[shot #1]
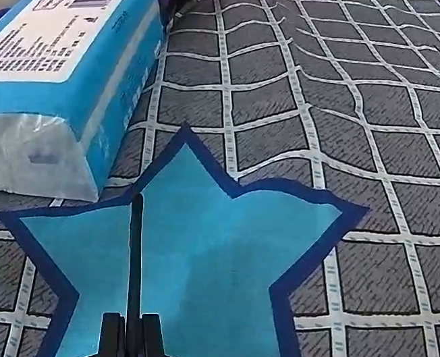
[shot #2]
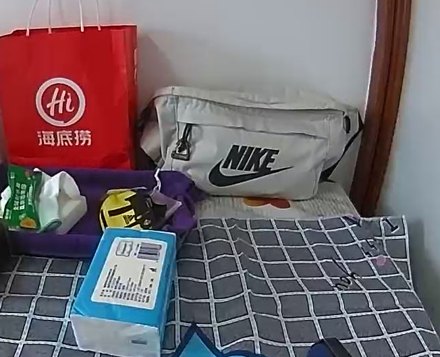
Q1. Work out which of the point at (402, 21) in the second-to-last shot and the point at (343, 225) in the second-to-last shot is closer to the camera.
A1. The point at (343, 225) in the second-to-last shot

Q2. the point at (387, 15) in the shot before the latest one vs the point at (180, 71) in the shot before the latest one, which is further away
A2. The point at (387, 15) in the shot before the latest one

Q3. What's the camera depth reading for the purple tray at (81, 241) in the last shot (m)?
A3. 0.512 m

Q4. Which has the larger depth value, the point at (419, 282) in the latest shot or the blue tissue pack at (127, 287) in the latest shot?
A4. The point at (419, 282) in the latest shot

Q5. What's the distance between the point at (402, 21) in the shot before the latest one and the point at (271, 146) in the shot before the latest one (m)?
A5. 0.244 m

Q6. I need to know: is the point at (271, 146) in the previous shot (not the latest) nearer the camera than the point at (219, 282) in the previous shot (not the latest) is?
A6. Nope

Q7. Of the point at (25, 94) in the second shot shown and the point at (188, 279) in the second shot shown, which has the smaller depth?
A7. The point at (188, 279) in the second shot shown

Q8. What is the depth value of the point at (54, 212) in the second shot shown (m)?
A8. 0.549 m

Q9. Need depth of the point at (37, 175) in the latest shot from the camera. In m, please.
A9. 0.601 m

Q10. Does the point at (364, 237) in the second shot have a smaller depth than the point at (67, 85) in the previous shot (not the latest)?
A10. Nope

